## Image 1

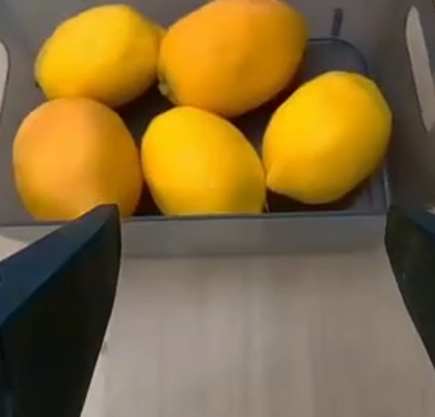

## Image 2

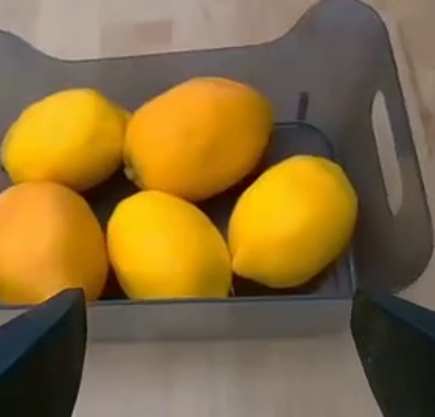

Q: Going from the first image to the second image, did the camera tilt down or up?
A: Up.
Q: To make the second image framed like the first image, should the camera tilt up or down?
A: Down.
